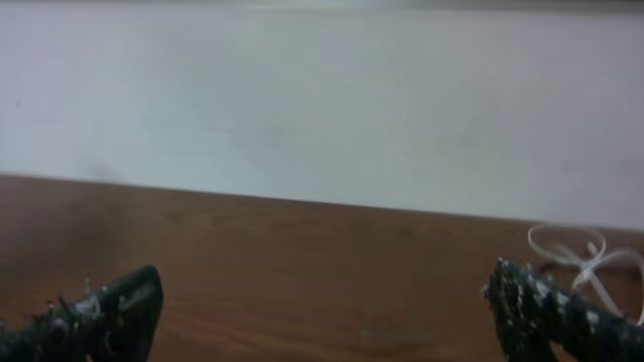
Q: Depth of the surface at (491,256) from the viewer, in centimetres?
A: Around 52.4 cm.
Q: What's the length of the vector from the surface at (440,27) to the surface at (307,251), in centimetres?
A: Best guess: 41.7 cm.
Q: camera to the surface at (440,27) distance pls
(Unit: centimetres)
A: Somewhere near 51.8 cm.
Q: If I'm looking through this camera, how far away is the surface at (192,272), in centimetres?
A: About 46.7 cm.
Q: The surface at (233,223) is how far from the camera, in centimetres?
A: The camera is 58.7 cm from the surface at (233,223).
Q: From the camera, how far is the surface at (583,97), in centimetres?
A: Maybe 53.1 cm.
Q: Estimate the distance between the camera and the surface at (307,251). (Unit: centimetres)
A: Around 52.1 cm.
